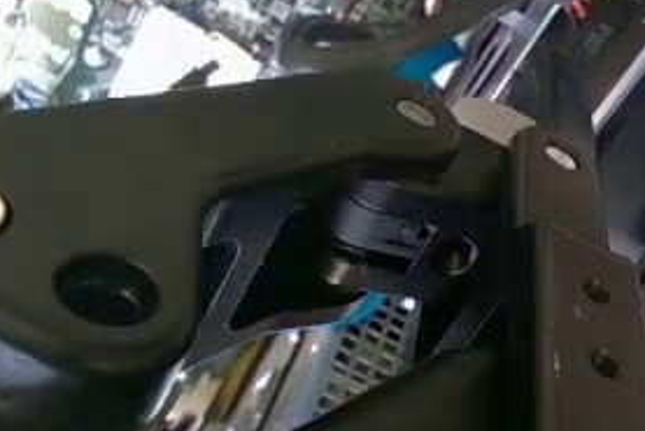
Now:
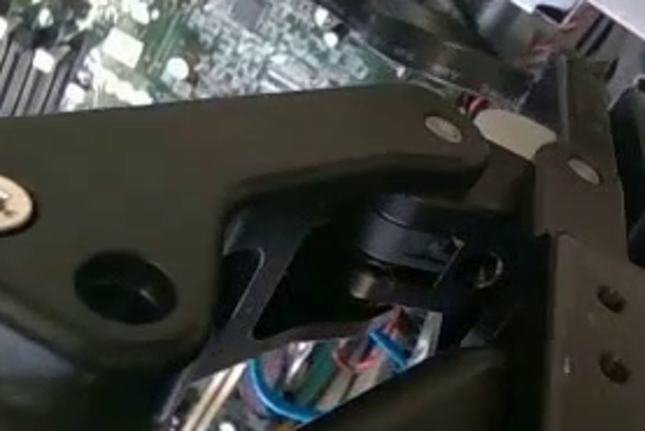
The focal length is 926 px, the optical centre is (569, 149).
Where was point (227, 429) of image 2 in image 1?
hidden
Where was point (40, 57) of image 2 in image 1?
out of view
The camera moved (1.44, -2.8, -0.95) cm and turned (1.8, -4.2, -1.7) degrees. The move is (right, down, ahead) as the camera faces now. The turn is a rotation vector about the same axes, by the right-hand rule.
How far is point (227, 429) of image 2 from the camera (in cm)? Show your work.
Same point in image 1: hidden, so can't triangulate
Depth by eye: about 44.1 cm
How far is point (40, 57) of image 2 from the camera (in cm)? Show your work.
Same point in image 1: out of view, so can't triangulate
Depth by eye: about 34.6 cm
